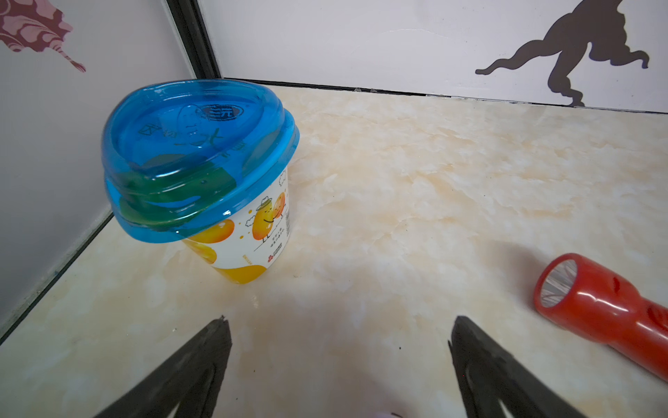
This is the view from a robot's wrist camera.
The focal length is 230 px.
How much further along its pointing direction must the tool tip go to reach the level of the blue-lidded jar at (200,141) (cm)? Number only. 5
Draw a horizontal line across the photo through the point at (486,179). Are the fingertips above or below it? below
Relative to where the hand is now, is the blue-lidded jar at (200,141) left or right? left
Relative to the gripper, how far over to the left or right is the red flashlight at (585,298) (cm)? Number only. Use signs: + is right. 15
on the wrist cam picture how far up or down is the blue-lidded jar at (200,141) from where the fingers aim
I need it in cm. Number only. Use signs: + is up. 6
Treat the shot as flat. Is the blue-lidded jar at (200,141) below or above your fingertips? above
